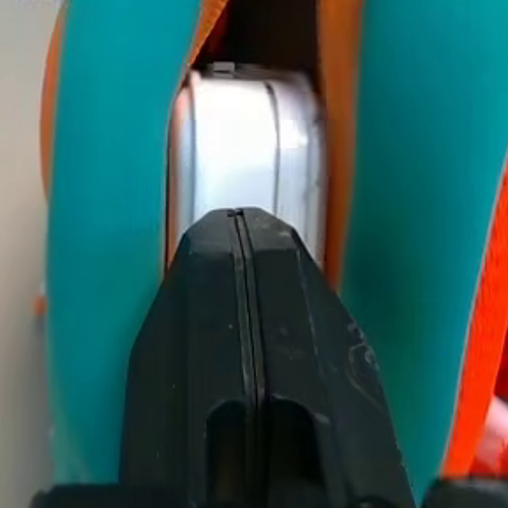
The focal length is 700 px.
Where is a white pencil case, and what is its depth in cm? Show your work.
Location: (247, 143)
Endpoints: (168, 159), (325, 163)
Apparent span = √((325 - 168)² + (163 - 159)²) = 157 px
Real span ≈ 2.5 cm
Distance from the camera = focal length · real span / apparent span = 700 · 2.5 / 157 = 11.1 cm
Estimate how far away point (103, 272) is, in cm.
11.0
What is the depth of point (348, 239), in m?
0.116
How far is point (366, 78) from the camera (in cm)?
10.5
